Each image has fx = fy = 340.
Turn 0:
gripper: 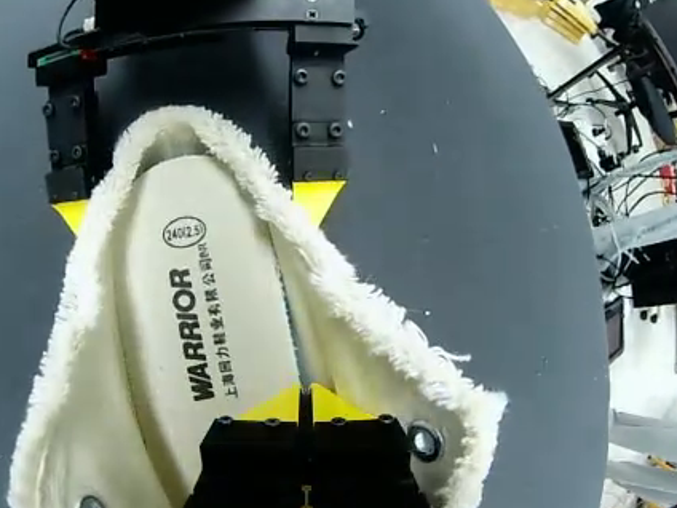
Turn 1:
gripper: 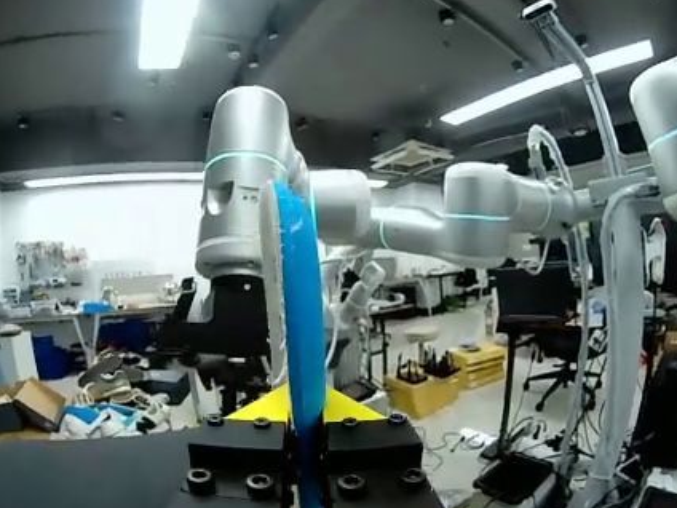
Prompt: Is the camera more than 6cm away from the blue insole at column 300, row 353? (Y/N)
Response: Y

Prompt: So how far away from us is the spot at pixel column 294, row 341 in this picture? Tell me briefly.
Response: About 8.5cm.

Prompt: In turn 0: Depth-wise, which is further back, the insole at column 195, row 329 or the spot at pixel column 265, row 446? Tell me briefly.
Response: The insole at column 195, row 329 is the farther one.

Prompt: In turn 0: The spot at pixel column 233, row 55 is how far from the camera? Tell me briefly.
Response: Roughly 15.9cm from the viewpoint.

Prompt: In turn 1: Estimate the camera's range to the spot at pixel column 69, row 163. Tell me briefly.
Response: The depth is 329.1cm.

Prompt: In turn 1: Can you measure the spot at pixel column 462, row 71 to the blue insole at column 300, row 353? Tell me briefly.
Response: About 458.1cm.

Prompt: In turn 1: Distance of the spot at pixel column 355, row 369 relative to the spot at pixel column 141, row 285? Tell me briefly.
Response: Roughly 343.7cm.

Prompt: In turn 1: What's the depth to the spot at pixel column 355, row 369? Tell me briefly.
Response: It's roughly 200.6cm from the lens.

